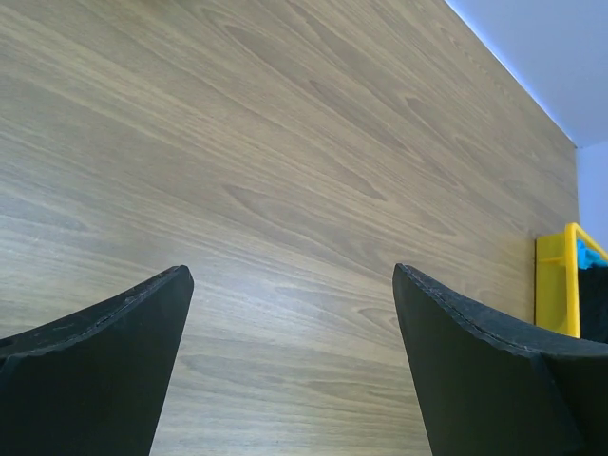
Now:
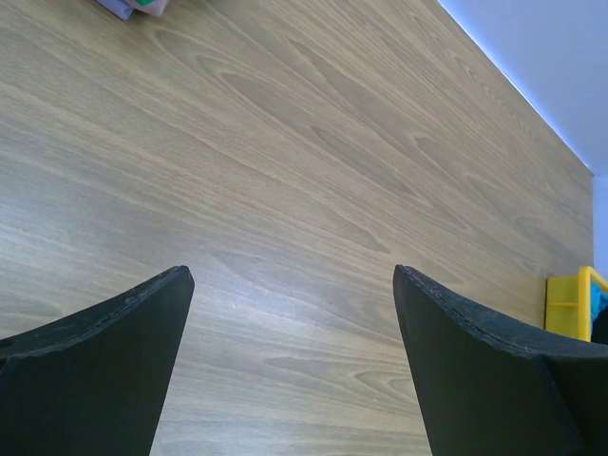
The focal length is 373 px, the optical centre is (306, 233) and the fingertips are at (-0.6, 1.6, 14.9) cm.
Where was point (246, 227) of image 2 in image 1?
[252, 165]
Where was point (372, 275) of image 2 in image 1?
[371, 219]
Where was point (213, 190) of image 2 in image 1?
[221, 130]
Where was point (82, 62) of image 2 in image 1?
[99, 6]
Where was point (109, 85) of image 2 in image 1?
[124, 28]
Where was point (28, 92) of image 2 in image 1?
[53, 29]
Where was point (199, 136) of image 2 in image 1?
[207, 80]
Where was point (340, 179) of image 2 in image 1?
[337, 129]
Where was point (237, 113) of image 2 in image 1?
[241, 62]
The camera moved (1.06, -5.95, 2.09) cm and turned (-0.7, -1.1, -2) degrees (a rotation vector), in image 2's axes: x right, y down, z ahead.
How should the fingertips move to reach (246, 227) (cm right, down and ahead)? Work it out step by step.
Same point in image 1: (252, 165)
Lens distortion: small
Without the rotation = (252, 165) rotated by (0.7, 1.1, 2) degrees = (262, 159)
Shift in y = 159 - 227 = -68 px
Pixels from centre = 159 - 233 = -74 px
Depth = (focal length * move down - pixels from centre * move ahead) / shift = (373 * (-5.95) - (-74) * 2.09) / (-68) = (-2219.35 - (-154.66)) / (-68) = -2064.69 / (-68) = 30.4 cm
Right of the camera = (x - centre x) * depth / focal length = (246 - 306) * 30.4 / 373 = -4.9 cm
Down from the camera = (y - centre y) * depth / focal length = (227 - 233) * 30.4 / 373 = -0.5 cm
From the fingertips = (right, down, depth) - fingertips = (-4.9, -0.5, 30.4) - (-0.6, 1.6, 14.9) = (-4.3, -2.1, 15.5) cm
Between the fingers? no
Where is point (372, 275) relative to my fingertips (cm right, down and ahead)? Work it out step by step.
Same point in image 1: (371, 219)
Lens distortion: small
Without the rotation = (371, 219) rotated by (0.7, 1.1, 2) degrees = (379, 217)
Shift in y = 217 - 275 = -58 px
Pixels from centre = 217 - 233 = -16 px
Depth = (focal length * move down - pixels from centre * move ahead) / shift = (373 * (-5.95) - (-16) * 2.09) / (-58) = (-2219.35 - (-33.44)) / (-58) = -2185.91 / (-58) = 37.7 cm
Right of the camera = (x - centre x) * depth / focal length = (372 - 306) * 37.7 / 373 = 6.7 cm
Down from the camera = (y - centre y) * depth / focal length = (275 - 233) * 37.7 / 373 = 4.2 cm
From the fingertips = (right, down, depth) - fingertips = (6.7, 4.2, 37.7) - (-0.6, 1.6, 14.9) = (7.3, 2.6, 22.8) cm
Between the fingers? no
